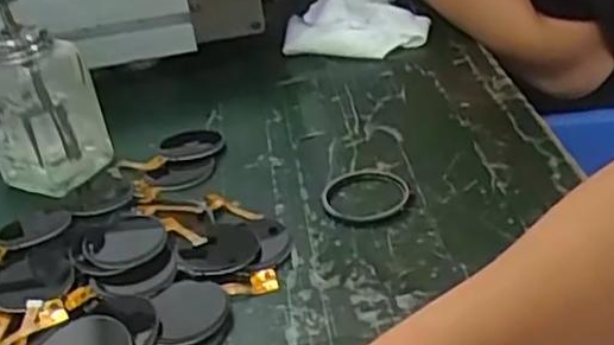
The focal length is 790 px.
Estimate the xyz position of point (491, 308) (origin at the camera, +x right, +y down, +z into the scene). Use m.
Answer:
(0.060, 0.045, 0.260)

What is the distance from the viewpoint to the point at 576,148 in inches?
21.89

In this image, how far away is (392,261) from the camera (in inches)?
14.79

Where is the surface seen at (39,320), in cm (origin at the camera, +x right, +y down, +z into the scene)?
(-12.0, 6.7, 34.9)

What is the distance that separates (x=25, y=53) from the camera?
1.398ft

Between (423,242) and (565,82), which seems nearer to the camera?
(423,242)

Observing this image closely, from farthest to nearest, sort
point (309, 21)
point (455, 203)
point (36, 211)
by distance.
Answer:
1. point (309, 21)
2. point (36, 211)
3. point (455, 203)

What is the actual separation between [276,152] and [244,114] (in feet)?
0.180

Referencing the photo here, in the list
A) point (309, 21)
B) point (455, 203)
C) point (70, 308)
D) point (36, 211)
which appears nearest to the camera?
point (70, 308)

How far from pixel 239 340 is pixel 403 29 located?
1.034ft

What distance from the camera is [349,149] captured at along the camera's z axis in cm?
46.4

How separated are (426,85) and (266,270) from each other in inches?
8.07

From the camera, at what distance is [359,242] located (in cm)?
38.9

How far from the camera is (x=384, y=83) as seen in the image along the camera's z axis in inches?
20.90

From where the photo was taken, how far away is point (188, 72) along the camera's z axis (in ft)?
1.817

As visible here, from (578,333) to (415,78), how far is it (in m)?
0.284

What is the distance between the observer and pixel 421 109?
1.629 ft

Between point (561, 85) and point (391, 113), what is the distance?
14.6 cm

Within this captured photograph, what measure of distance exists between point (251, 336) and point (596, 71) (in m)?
0.350

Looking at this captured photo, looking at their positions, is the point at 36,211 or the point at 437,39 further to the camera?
the point at 437,39

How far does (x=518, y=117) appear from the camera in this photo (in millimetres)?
474

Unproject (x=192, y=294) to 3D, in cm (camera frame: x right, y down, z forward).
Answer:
(-5.2, 5.6, 35.9)

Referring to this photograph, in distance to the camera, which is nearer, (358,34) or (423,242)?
(423,242)
